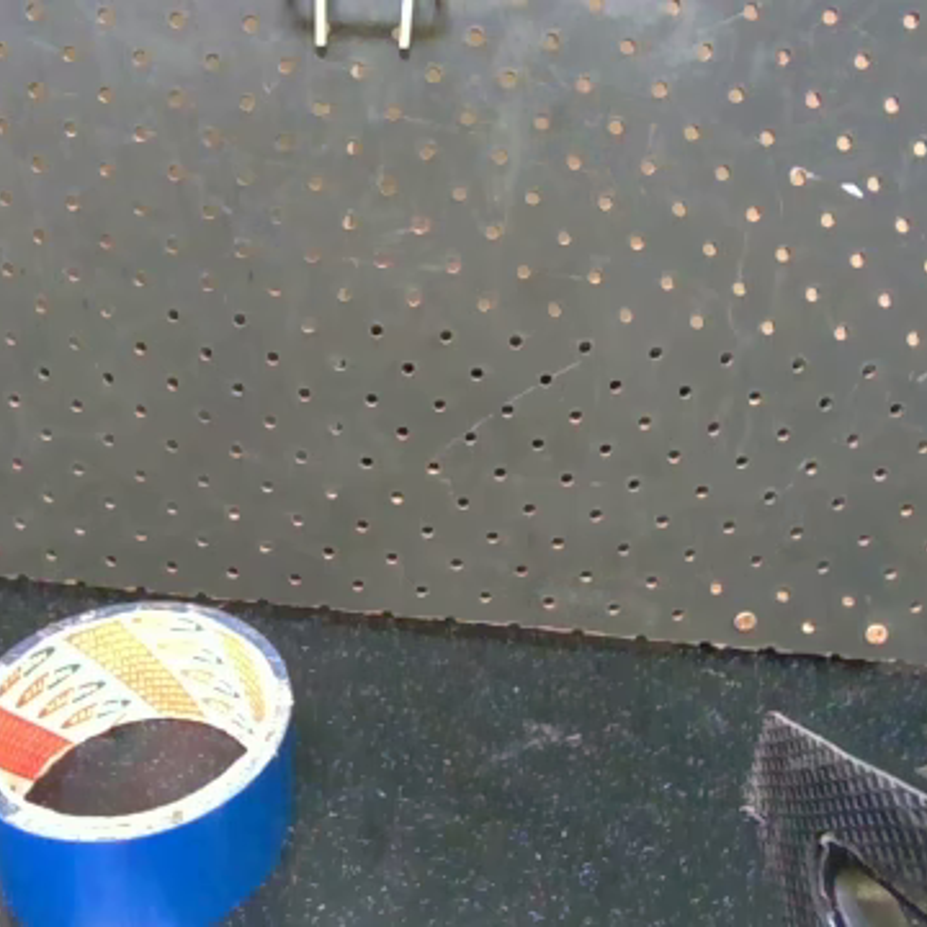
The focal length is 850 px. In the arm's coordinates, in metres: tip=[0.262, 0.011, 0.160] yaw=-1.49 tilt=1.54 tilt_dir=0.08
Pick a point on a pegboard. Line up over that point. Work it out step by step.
Pegboard: at (616, 318)
Where the gripper would land: below the image
Gap right in the image ≈ 0.090 m
Gap up in the image ≈ 0.224 m
Image right, in the arm's axes = (cos(yaw), sin(yaw)) = (cos(-1.49), sin(-1.49)) = (0.081, -0.997)
Image up, in the arm's axes = (-sin(yaw), cos(yaw)) = (0.997, 0.081)
Move = gap right · image right + gap up · image up = 0.090 · (0.081, -0.997) + 0.224 · (0.997, 0.081) = (0.231, -0.072) m
Goal = tip + move = (0.262, 0.011) + (0.231, -0.072) = (0.493, -0.061) m
Distance to move = √(0.231² + (-0.072)²) = 0.242 m
Already lined up (within 0.02 m)? 0.242 ≥ 0.02, so no
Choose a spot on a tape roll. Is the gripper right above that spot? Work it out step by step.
Tape roll: at (124, 737)
Where the gripper would land: below the image
Gap right in the image ≈ -0.075 m
Gap up in the image ≈ 0.134 m
Image right, in the arm's axes = (cos(yaw), sin(yaw)) = (cos(-1.49), sin(-1.49)) = (0.081, -0.997)
Image up, in the arm's axes = (-sin(yaw), cos(yaw)) = (0.997, 0.081)
Move = gap right · image right + gap up · image up = -0.075 · (0.081, -0.997) + 0.134 · (0.997, 0.081) = (0.128, 0.086) m
Goal = tip + move = (0.262, 0.011) + (0.128, 0.086) = (0.390, 0.097) m
Distance to move = √(0.128² + 0.086²) = 0.154 m
Lined up (within 0.02 m)? 0.154 ≥ 0.02, so no
